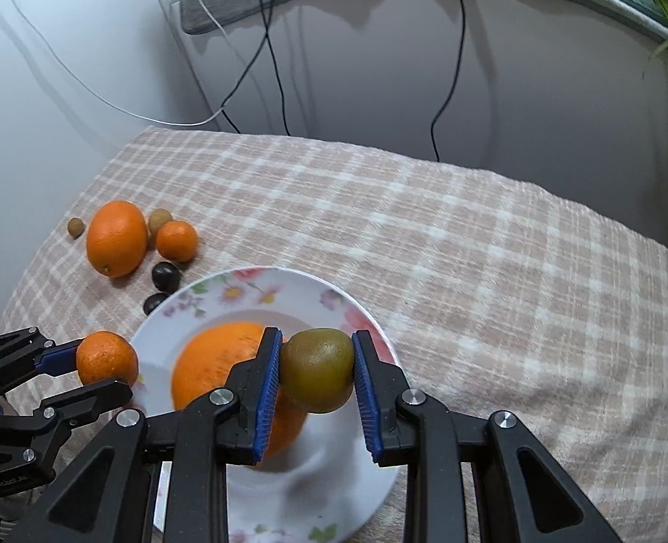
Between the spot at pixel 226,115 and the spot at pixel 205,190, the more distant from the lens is the spot at pixel 226,115.
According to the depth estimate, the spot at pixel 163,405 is 7in from the camera.
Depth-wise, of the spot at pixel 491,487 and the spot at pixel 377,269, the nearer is the spot at pixel 491,487.
